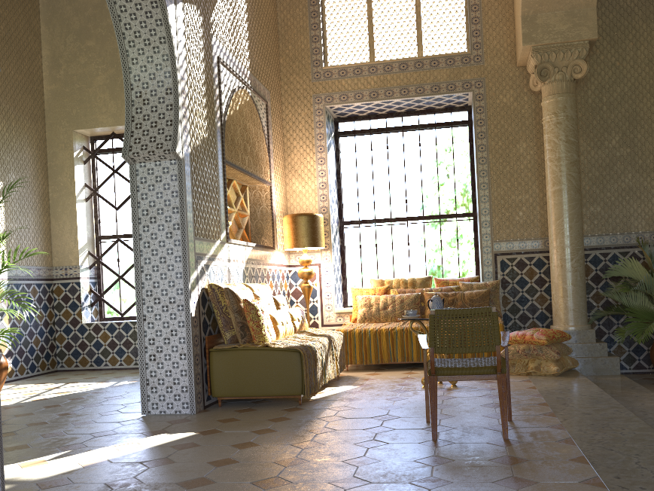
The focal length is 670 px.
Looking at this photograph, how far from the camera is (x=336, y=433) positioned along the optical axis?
6542mm

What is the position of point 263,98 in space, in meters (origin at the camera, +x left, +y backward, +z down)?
(1.11, -11.91, -2.57)

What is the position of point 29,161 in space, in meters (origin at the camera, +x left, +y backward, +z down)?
(5.92, -13.65, -1.66)

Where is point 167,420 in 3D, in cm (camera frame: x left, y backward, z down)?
(186, -773, 204)

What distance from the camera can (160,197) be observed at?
8267 millimetres

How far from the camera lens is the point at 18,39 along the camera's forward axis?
44.8 feet

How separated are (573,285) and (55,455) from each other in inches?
330

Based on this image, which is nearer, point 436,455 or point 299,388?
point 436,455

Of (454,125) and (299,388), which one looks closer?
(299,388)

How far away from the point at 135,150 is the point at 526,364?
20.5 ft

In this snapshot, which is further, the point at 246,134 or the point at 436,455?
the point at 246,134

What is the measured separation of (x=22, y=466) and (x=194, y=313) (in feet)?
9.28

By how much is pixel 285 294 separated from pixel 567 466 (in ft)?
26.7

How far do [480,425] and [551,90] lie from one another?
6.99 metres

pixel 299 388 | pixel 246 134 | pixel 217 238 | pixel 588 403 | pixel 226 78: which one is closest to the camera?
pixel 588 403

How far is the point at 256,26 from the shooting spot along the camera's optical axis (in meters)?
11.9

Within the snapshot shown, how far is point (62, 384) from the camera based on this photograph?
1174 cm

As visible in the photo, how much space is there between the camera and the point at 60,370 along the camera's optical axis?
13912 mm

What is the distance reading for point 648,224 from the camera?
11.8 m

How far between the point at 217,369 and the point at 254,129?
4.56 m

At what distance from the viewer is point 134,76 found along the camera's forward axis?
838 centimetres

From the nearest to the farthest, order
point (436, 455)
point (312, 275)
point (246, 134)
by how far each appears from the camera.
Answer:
point (436, 455)
point (246, 134)
point (312, 275)

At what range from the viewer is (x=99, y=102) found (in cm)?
1404
